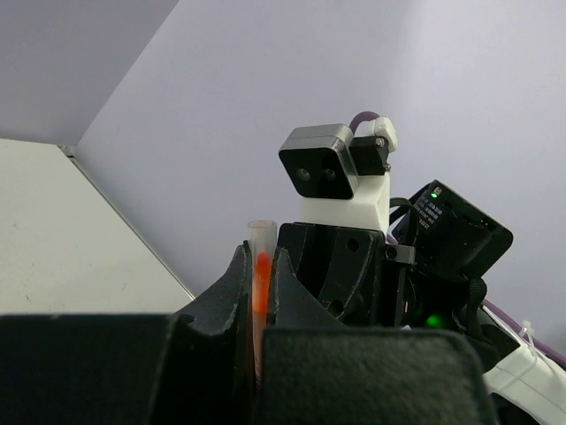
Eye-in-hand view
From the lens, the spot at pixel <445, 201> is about 23.4 centimetres away.
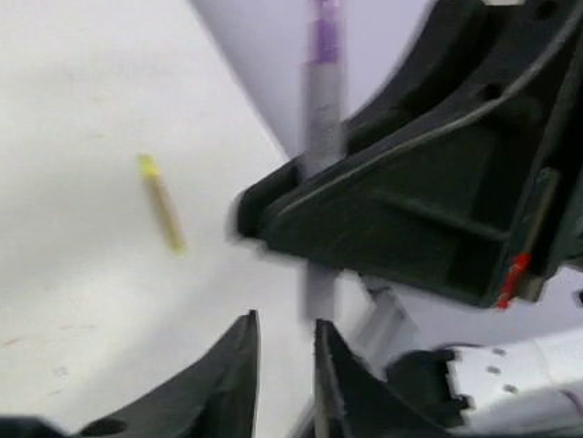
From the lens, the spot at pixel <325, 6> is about 13.8 centimetres away.
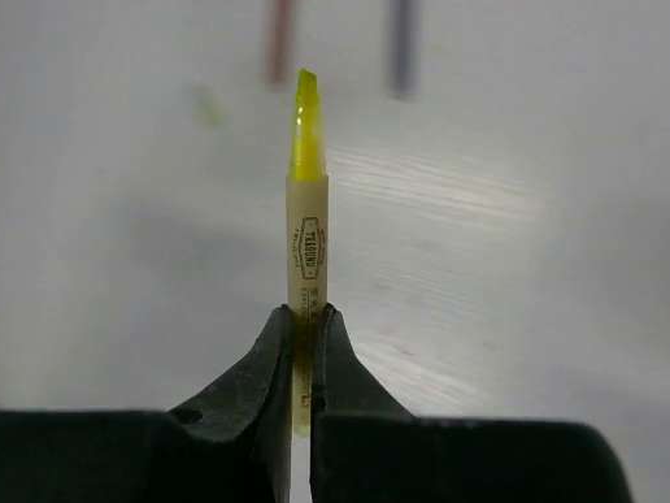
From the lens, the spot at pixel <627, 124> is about 25.3 centimetres away.
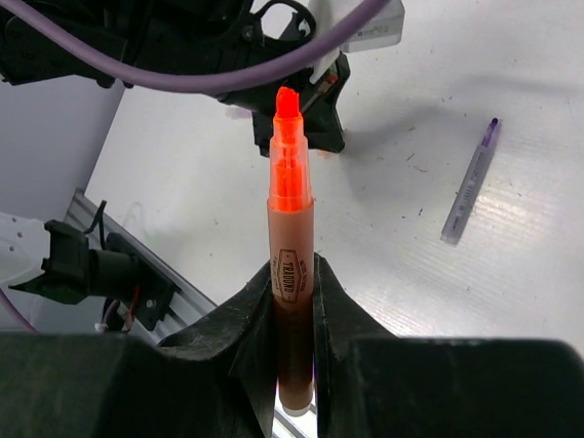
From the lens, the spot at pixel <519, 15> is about 31.6 centimetres away.
